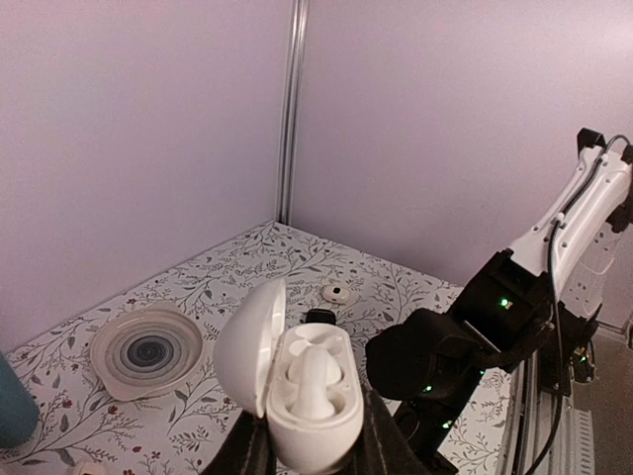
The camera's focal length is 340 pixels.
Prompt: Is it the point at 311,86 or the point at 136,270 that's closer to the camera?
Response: the point at 136,270

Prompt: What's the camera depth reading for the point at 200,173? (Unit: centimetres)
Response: I'd estimate 69.6cm.

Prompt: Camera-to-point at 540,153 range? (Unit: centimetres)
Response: Its depth is about 59.3cm.

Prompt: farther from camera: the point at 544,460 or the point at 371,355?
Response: The point at 544,460 lies farther out.

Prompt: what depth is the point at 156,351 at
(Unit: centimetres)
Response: Approximately 46.4cm.

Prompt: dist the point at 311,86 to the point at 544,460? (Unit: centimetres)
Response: Roughly 93.5cm in a straight line.

